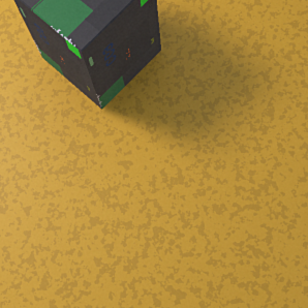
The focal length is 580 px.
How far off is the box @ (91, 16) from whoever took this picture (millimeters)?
340 millimeters
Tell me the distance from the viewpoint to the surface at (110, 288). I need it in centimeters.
37.1 centimeters
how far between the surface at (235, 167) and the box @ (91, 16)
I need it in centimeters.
13.7 centimeters
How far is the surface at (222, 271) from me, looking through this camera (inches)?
14.6 inches
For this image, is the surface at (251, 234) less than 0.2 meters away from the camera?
nope
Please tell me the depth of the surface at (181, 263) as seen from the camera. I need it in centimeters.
37.4 centimeters
